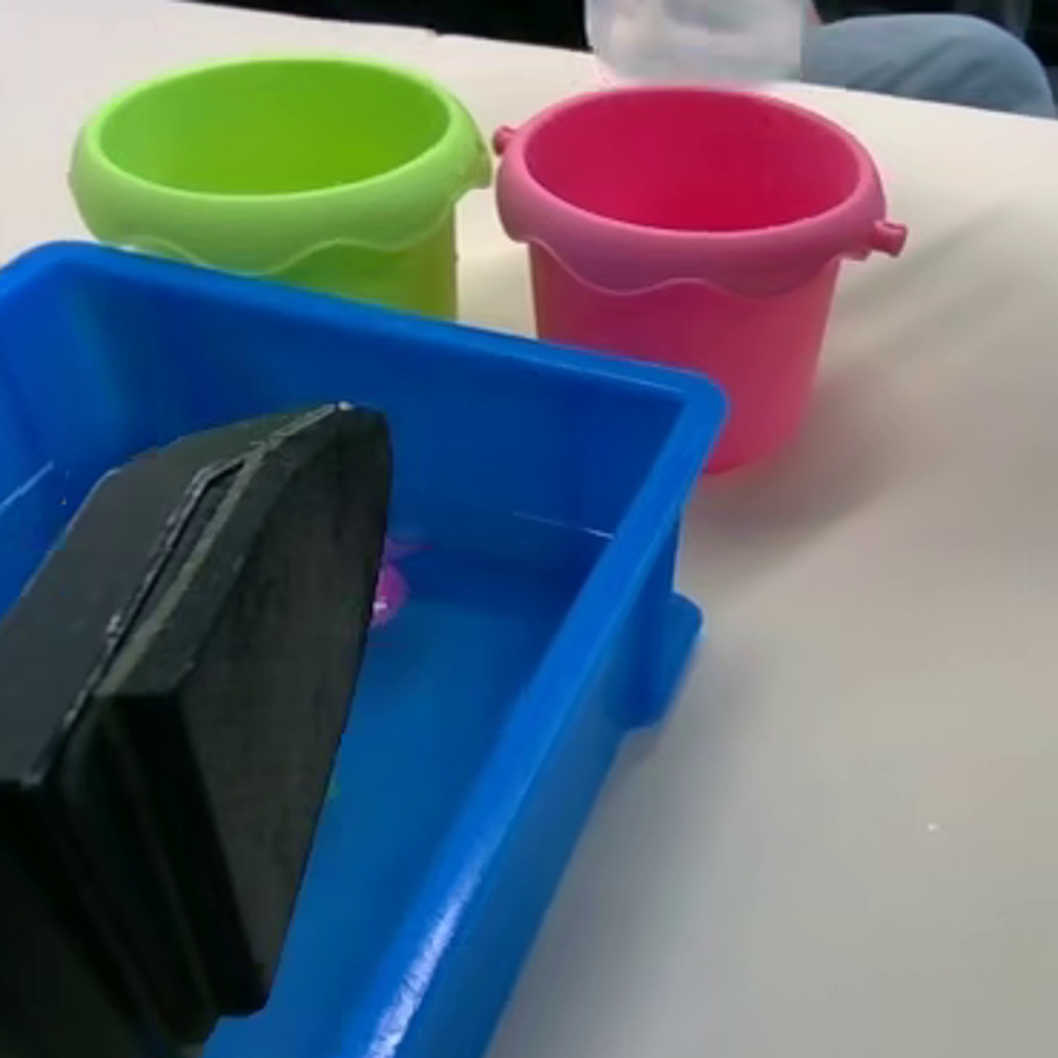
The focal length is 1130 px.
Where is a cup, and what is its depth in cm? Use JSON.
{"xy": [368, 133], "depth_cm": 39.2}
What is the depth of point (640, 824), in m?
0.263
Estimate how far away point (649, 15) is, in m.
0.432
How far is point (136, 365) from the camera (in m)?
0.310
